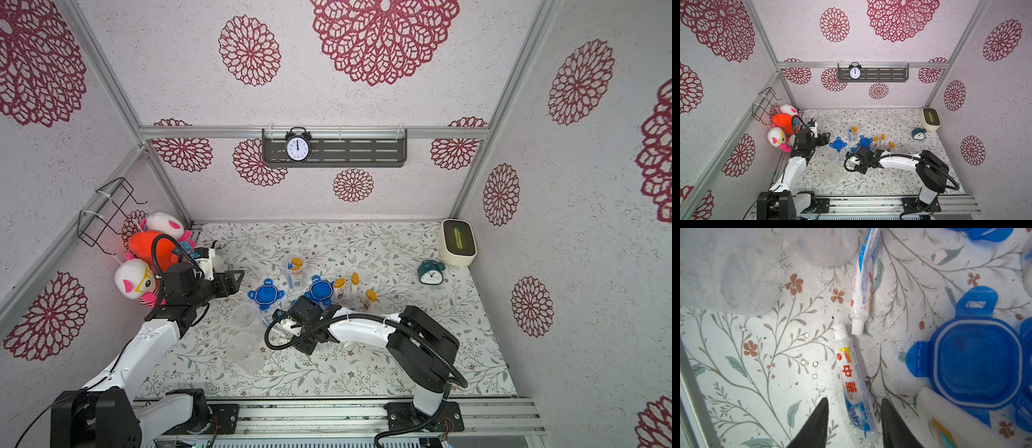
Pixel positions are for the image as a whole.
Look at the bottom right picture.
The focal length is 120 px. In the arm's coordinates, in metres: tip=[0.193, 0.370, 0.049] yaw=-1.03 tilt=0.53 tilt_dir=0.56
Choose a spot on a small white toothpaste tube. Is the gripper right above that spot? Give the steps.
Small white toothpaste tube: at (851, 376)
Where the gripper would land: (855, 396)
Offset right in the picture ≈ -0.003 m
Offset up in the picture ≈ 0.018 m
Picture right, in the arm's axes = (cos(yaw), sin(yaw)) = (cos(-1.03), sin(-1.03)) = (0.515, -0.857)
Picture up, in the arm's axes = (-sin(yaw), cos(yaw)) = (0.857, 0.515)
Move = offset right * picture right + offset up * picture up = -0.003 * (0.515, -0.857) + 0.018 * (0.857, 0.515) = (0.014, 0.012) m
New position = tip + move = (0.193, 0.370) + (0.014, 0.012) = (0.207, 0.382) m
Distance to move = sqrt(0.014^2 + 0.012^2) = 0.018 m
Lined up (within 0.02 m)? 0.018 < 0.02, so yes
